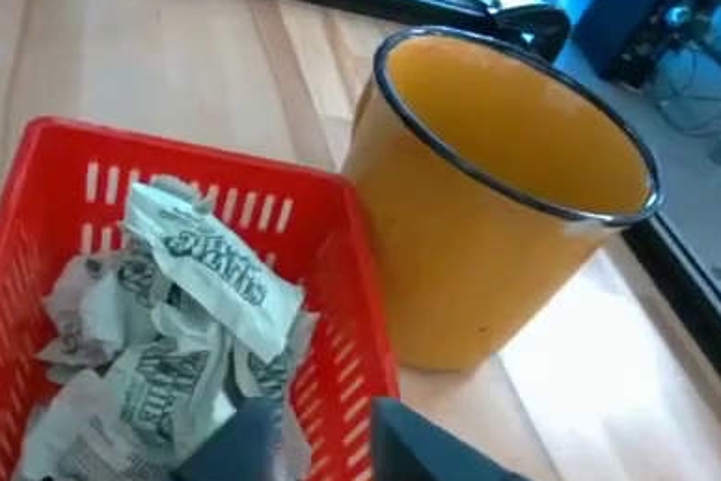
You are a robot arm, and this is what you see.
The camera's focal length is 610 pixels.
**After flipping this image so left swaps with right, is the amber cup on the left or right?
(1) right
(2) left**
2

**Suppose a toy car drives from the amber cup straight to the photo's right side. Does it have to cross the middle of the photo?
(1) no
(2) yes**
1

